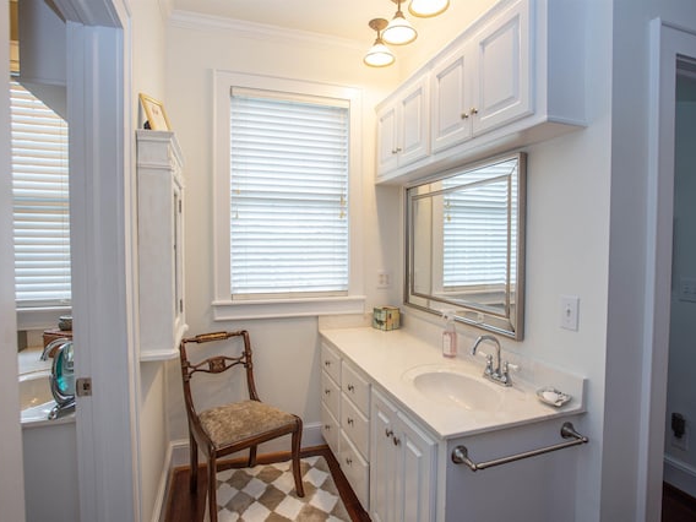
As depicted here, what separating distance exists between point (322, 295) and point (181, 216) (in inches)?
40.4

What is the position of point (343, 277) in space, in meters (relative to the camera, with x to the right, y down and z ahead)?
(-0.03, 0.12, 2.69)

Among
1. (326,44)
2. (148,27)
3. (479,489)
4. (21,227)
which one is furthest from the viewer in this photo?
(326,44)

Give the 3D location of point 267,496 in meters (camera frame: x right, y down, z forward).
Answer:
(-0.43, 1.27, 2.09)

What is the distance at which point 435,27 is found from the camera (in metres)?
2.28

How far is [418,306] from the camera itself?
8.12 feet

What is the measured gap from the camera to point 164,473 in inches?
83.1

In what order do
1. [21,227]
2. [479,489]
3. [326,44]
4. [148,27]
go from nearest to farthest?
[479,489] → [148,27] → [21,227] → [326,44]

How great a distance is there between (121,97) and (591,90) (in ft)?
5.28

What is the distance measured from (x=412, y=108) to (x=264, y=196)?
1.07 meters

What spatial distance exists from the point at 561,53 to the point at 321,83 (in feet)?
5.29

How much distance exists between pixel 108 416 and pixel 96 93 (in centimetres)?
106

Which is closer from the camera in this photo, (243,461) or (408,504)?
(408,504)

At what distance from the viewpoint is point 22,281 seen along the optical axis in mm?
2208

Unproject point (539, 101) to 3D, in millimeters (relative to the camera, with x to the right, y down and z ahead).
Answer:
(655, -546, 1301)

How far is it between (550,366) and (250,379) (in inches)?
66.6

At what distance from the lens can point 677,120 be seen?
7.02 ft

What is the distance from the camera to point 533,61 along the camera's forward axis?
4.32ft

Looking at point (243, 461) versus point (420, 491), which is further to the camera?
point (243, 461)

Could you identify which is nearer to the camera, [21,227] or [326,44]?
[21,227]

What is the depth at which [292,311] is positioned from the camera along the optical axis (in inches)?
101

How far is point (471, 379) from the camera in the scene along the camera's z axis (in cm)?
174

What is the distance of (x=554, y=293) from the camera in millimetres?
1505
